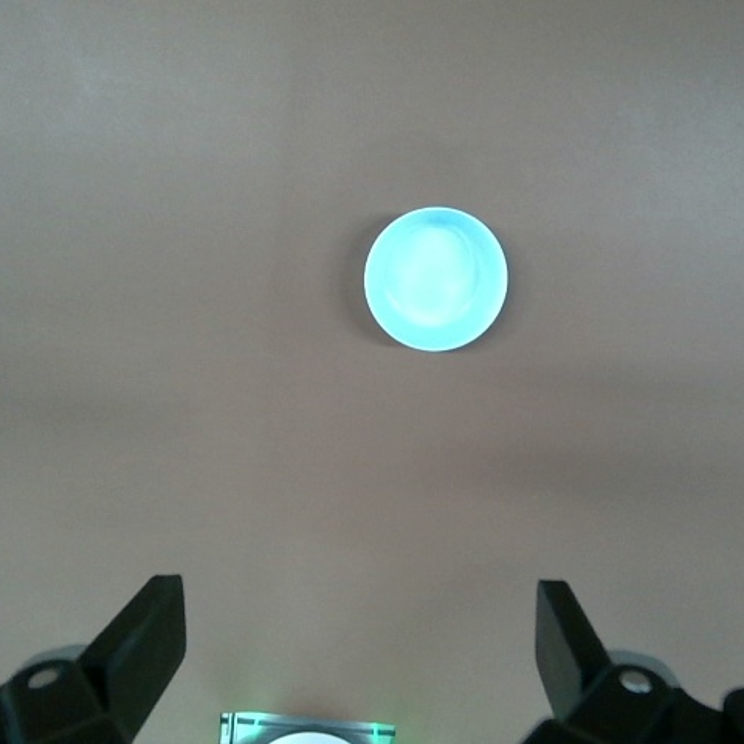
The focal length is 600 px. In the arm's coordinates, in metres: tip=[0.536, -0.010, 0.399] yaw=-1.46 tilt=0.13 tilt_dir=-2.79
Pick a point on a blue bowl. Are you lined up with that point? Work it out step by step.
Blue bowl: at (437, 270)
Spot straight below the gripper: (375, 333)
Error right in the picture: about 0.057 m
Error up in the picture: about 0.057 m
Picture right, in the arm's axes = (cos(yaw), sin(yaw)) = (cos(-1.46), sin(-1.46)) = (0.111, -0.994)
Picture up, in the arm's axes = (-sin(yaw), cos(yaw)) = (0.994, 0.111)
Move = error right * picture right + error up * picture up = 0.057 * (0.111, -0.994) + 0.057 * (0.994, 0.111) = (0.063, -0.050) m
New position = tip + move = (0.536, -0.010) + (0.063, -0.050) = (0.599, -0.060) m
Length of the move = sqrt(0.063^2 + (-0.050)^2) = 0.080 m
Lined up (within 0.02 m)? 0.080 >= 0.02, so no
